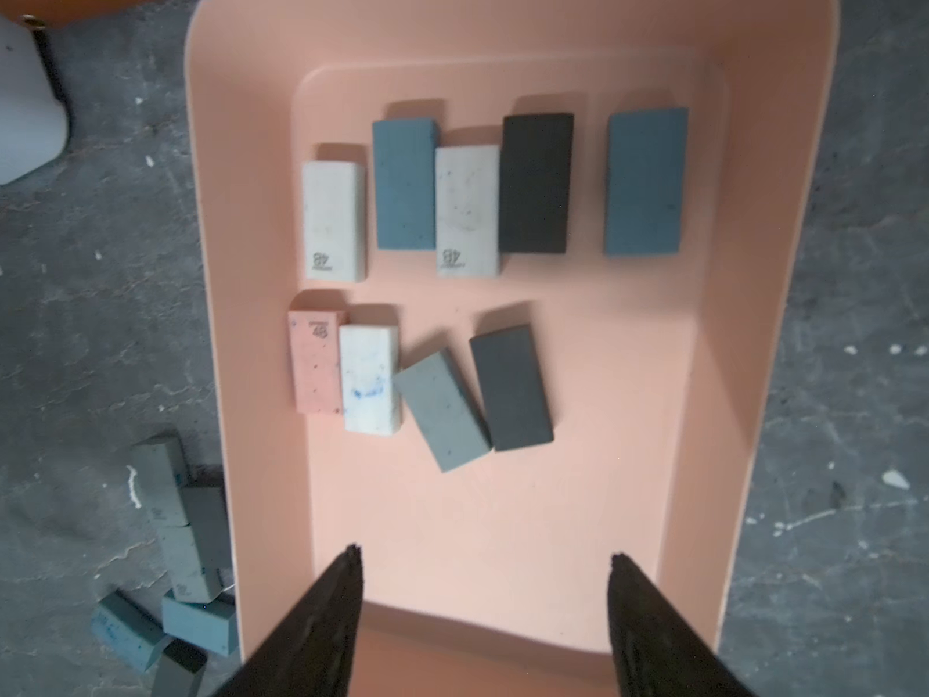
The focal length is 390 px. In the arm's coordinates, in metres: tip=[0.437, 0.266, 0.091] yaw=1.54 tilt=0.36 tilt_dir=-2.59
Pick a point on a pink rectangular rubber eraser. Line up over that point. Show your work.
Pink rectangular rubber eraser: at (313, 327)
Where the gripper would land: (525, 454)
Gap right in the picture ≈ -0.093 m
Gap up in the picture ≈ 0.046 m
Picture right, in the arm's axes = (cos(yaw), sin(yaw)) = (cos(1.54), sin(1.54)) = (0.031, 1.000)
Picture up, in the arm's axes = (-sin(yaw), cos(yaw)) = (-1.000, 0.031)
Move = gap right × picture right + gap up × picture up = -0.093 × (0.031, 1.000) + 0.046 × (-1.000, 0.031) = (-0.049, -0.092) m
New position = tip + move = (0.437, 0.266) + (-0.049, -0.092) = (0.388, 0.174) m
Distance to move = √((-0.049)² + (-0.092)²) = 0.104 m
Lined up to begin with (within 0.02 m)? 0.104 ≥ 0.02, so no
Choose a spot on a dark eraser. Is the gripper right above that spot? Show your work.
Dark eraser: at (534, 134)
Where the gripper would land: (525, 454)
Gap right in the picture ≈ 0.002 m
Gap up in the picture ≈ 0.113 m
Picture right, in the arm's axes = (cos(yaw), sin(yaw)) = (cos(1.54), sin(1.54)) = (0.031, 1.000)
Picture up, in the arm's axes = (-sin(yaw), cos(yaw)) = (-1.000, 0.031)
Move = gap right × picture right + gap up × picture up = 0.002 × (0.031, 1.000) + 0.113 × (-1.000, 0.031) = (-0.113, 0.006) m
New position = tip + move = (0.437, 0.266) + (-0.113, 0.006) = (0.324, 0.272) m
Distance to move = √((-0.113)² + 0.006²) = 0.113 m
Lined up (within 0.02 m)? 0.113 ≥ 0.02, so no
